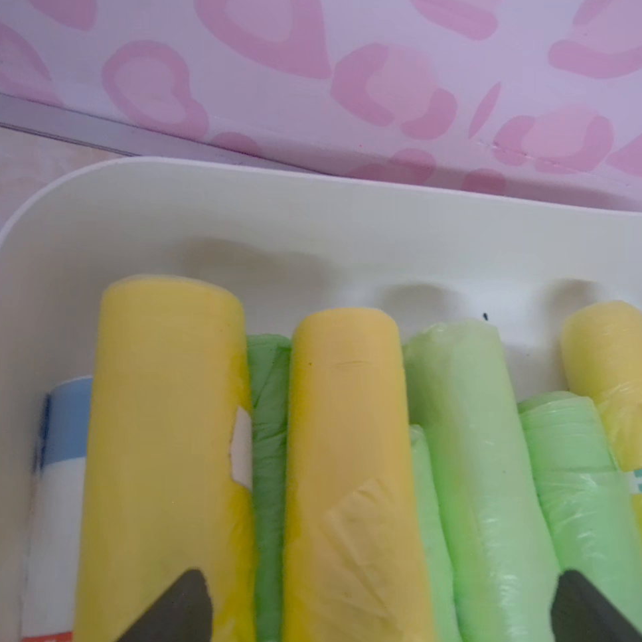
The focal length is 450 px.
**Question:** From the wrist camera view, how far is the yellow roll seen at 356,498 from the fingertips? Use millimetres.
**Answer:** 46 mm

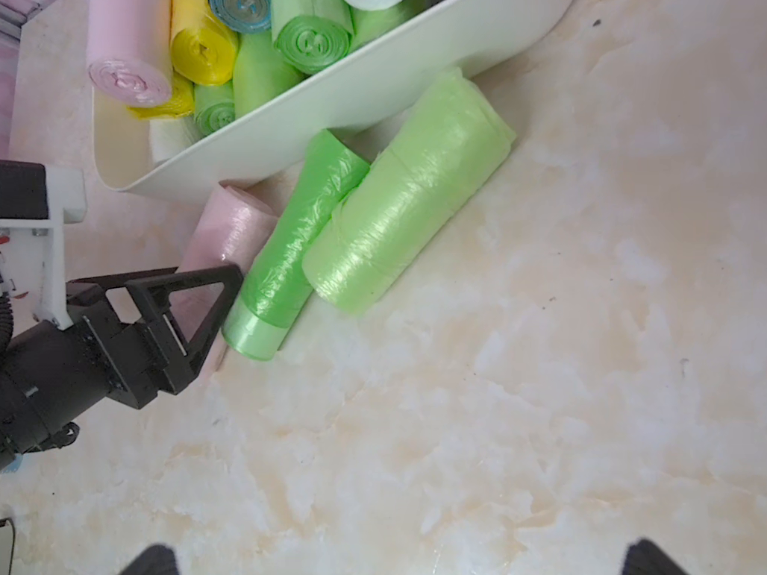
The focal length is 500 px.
**Question:** From the wrist camera view, how far is the light green roll seen at 401,209 from the fingertips? Use millimetres.
**Answer:** 200 mm

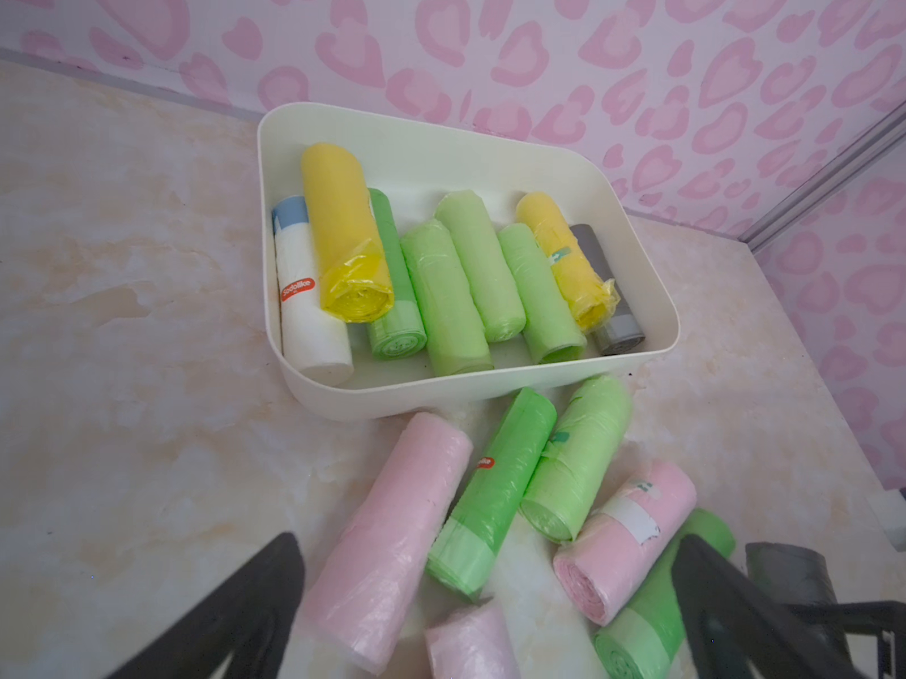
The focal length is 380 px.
**Question:** From the wrist camera view, how far is the pink roll seen at 392,542 from the fingertips? Use millimetres.
**Answer:** 154 mm

